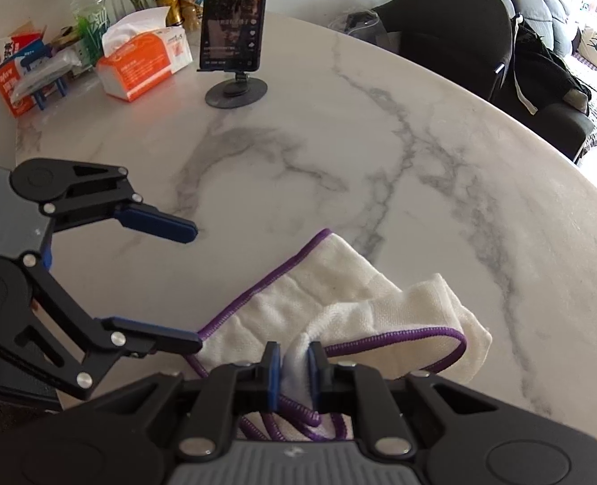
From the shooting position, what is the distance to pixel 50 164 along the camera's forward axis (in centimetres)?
17.0

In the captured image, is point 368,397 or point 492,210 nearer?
point 368,397

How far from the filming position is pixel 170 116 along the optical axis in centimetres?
38.7

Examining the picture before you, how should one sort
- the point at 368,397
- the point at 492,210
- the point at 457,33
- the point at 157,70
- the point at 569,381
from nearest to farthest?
the point at 368,397 → the point at 569,381 → the point at 492,210 → the point at 157,70 → the point at 457,33

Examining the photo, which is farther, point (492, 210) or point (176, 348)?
point (492, 210)

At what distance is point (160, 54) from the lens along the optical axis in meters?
0.42

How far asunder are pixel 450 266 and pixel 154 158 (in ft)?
1.03

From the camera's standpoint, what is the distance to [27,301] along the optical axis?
11.5cm

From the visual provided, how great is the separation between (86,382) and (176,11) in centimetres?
74.6

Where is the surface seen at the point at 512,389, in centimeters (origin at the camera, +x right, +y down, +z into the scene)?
(15.1, 9.9, 18.2)

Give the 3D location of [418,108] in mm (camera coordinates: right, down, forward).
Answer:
(147, -166, 370)

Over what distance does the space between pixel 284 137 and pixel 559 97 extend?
102.6 centimetres

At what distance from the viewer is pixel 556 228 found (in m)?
0.26

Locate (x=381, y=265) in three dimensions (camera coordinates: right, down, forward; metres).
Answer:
(0.063, 0.017, 0.247)

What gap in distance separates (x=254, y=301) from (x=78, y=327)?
0.12 metres

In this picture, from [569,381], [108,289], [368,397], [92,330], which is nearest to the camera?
[368,397]

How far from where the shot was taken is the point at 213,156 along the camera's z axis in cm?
33.0

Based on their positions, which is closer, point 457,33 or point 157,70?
point 157,70

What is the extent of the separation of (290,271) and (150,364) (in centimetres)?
12.3

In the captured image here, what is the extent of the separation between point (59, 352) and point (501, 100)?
1167 millimetres

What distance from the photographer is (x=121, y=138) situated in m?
0.37

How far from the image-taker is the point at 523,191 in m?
0.29

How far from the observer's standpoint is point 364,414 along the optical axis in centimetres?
6.5
